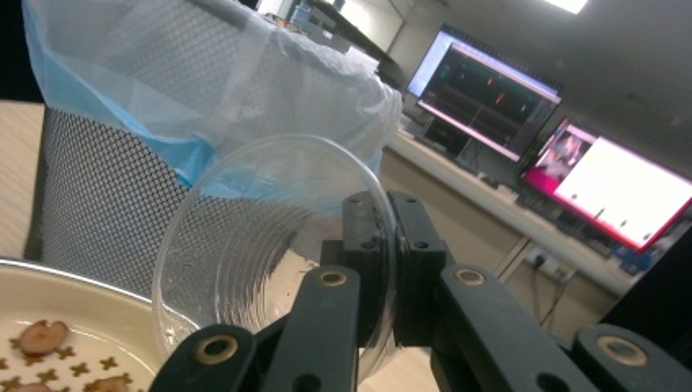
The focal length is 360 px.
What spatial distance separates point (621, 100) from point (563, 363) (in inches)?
104.52

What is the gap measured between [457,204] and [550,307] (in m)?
0.550

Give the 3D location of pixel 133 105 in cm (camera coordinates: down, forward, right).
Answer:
(-4.1, 15.8, -9.5)

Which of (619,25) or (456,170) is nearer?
(456,170)

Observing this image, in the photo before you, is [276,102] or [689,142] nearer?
[276,102]

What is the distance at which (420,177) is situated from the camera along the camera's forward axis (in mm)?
1528

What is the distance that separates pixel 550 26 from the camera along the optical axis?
216.2 centimetres

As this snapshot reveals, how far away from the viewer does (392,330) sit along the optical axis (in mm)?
84

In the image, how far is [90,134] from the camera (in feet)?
0.641

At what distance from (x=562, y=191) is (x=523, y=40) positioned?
1148mm

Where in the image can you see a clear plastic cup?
[270, 245]

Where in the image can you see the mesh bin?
(105, 203)

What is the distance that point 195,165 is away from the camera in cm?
16.8

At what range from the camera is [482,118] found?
1.752 m

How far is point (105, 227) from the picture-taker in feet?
0.699

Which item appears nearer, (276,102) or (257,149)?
(257,149)

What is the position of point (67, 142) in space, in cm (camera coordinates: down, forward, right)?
(-3.1, 20.3, -16.0)

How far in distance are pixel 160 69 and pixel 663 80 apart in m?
2.687

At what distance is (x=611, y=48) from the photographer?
2053mm
